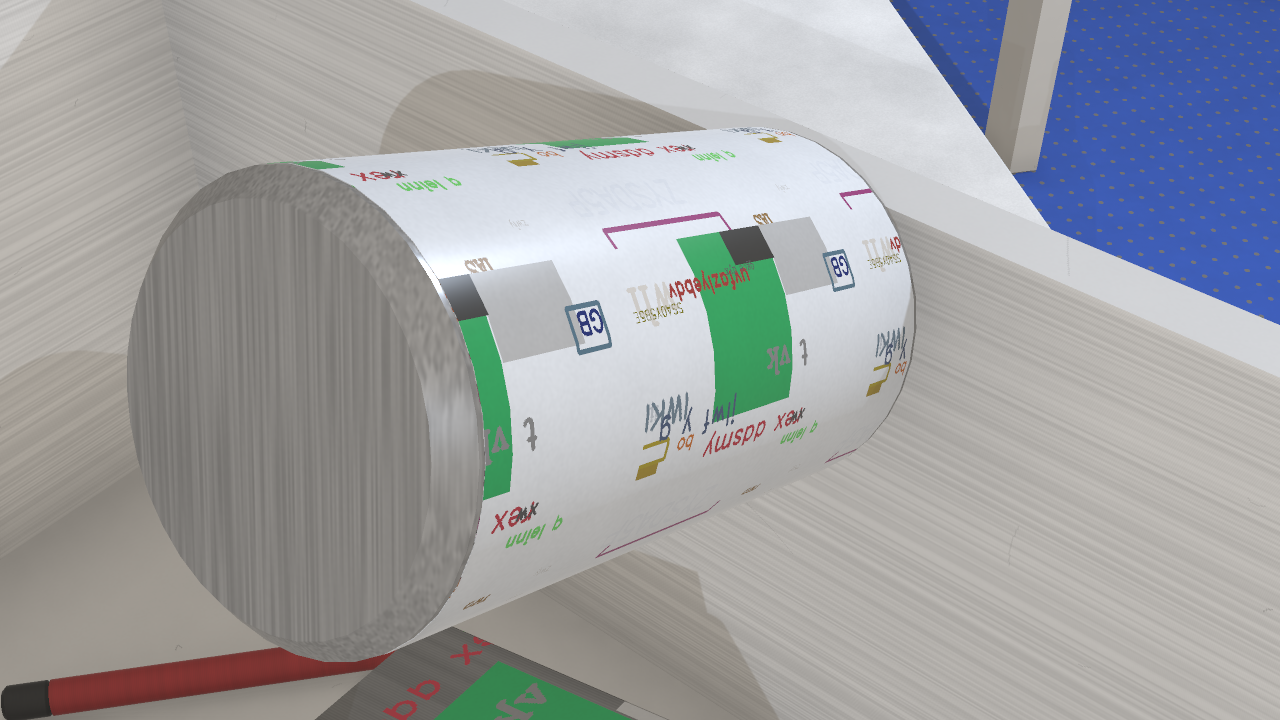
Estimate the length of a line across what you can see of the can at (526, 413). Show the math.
Physical size ≈ 6.3 cm
Opposite edges: (506, 145), (540, 588)
Apparent size = sqrt((540 - 506)^2 + (588 - 145)^2) = 444 px
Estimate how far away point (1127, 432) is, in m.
0.276
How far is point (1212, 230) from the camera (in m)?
2.025
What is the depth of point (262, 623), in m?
0.212
